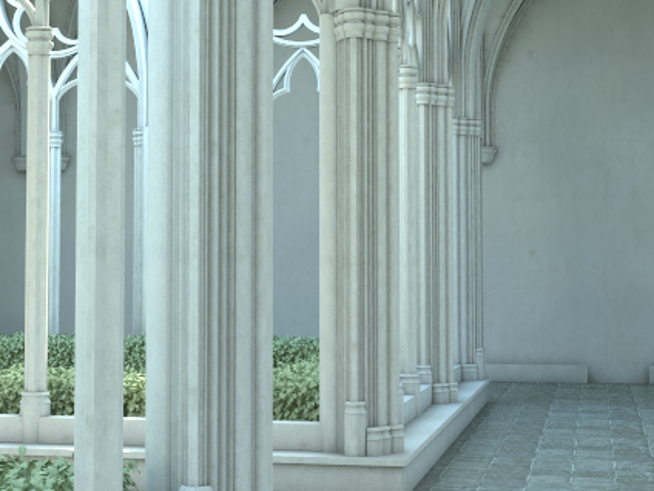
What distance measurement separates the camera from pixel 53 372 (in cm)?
1309

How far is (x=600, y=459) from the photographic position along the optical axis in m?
13.8

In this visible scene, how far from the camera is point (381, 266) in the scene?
11.5m

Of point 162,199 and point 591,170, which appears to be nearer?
point 162,199

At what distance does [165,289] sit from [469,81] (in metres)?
13.0

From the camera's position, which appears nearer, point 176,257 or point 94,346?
point 94,346

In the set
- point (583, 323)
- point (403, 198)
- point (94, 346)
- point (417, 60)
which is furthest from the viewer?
point (583, 323)

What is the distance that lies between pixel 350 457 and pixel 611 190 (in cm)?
1355

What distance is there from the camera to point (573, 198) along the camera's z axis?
23.8 metres

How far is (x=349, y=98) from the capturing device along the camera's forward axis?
448 inches

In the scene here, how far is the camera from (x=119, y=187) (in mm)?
5471

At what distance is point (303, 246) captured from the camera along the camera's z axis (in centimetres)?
2467

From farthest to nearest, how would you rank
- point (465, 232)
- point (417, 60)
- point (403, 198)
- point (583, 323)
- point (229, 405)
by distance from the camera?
point (583, 323) → point (465, 232) → point (417, 60) → point (403, 198) → point (229, 405)

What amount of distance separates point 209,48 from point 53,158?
579 inches

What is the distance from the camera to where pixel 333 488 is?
37.0 feet

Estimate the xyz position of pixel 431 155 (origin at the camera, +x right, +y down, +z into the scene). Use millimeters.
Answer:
(1211, -1054, 15935)

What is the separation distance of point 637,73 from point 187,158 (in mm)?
17992

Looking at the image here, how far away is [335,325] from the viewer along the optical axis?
11.6m

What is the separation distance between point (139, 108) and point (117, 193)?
51.4 feet

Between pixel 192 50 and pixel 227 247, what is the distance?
39.9 inches

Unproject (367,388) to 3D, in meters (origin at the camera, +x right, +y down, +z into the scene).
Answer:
(0.34, 1.18, 11.38)

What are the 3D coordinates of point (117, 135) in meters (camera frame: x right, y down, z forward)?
(-0.84, -0.44, 5.47)

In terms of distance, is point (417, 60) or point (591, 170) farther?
point (591, 170)
